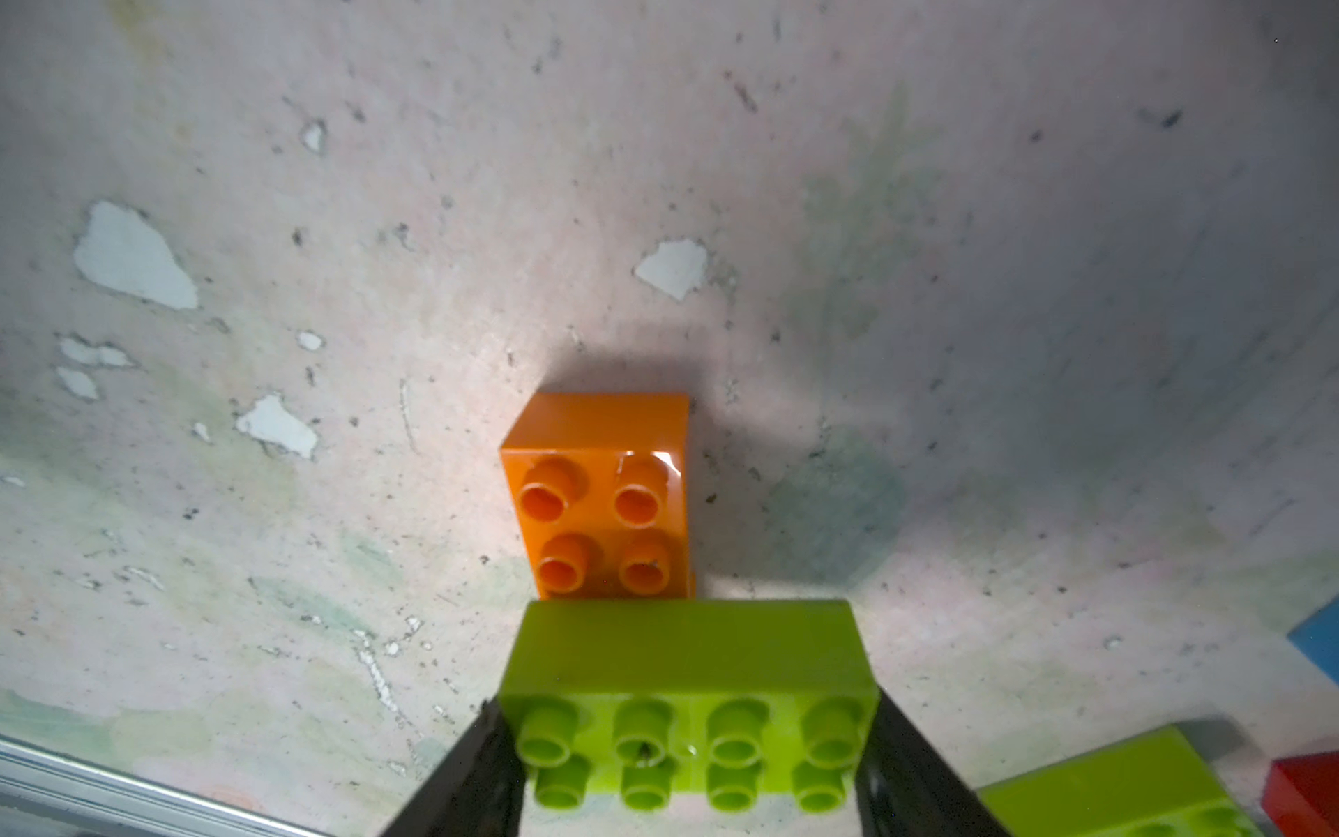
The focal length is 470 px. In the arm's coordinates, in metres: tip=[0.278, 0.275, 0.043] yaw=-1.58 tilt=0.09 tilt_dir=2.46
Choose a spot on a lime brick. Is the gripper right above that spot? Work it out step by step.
Lime brick: at (690, 673)
Spot straight below the gripper: (679, 700)
Gap right in the image ≈ 0.003 m
Gap up in the image ≈ 0.022 m
Image right, in the arm's axes = (cos(yaw), sin(yaw)) = (cos(-1.58), sin(-1.58)) = (-0.009, -1.000)
Image up, in the arm's axes = (-sin(yaw), cos(yaw)) = (1.000, -0.009)
Move = gap right · image right + gap up · image up = 0.003 · (-0.009, -1.000) + 0.022 · (1.000, -0.009) = (0.022, -0.003) m
Target = tip + move = (0.278, 0.275) + (0.022, -0.003) = (0.300, 0.272) m
Length of the move = √(0.022² + (-0.003)²) = 0.022 m
Lined up (within 0.02 m)? 0.022 ≥ 0.02, so no
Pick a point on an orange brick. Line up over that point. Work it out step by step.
Orange brick: at (600, 493)
Spot straight below the gripper: (679, 700)
Gap right in the image ≈ -0.013 m
Gap up in the image ≈ 0.043 m
Image right, in the arm's axes = (cos(yaw), sin(yaw)) = (cos(-1.58), sin(-1.58)) = (-0.009, -1.000)
Image up, in the arm's axes = (-sin(yaw), cos(yaw)) = (1.000, -0.009)
Move = gap right · image right + gap up · image up = -0.013 · (-0.009, -1.000) + 0.043 · (1.000, -0.009) = (0.043, 0.013) m
Target = tip + move = (0.278, 0.275) + (0.043, 0.013) = (0.321, 0.288) m
Length of the move = √(0.043² + 0.013²) = 0.045 m
Lined up before moving (within 0.02 m)? 0.045 ≥ 0.02, so no
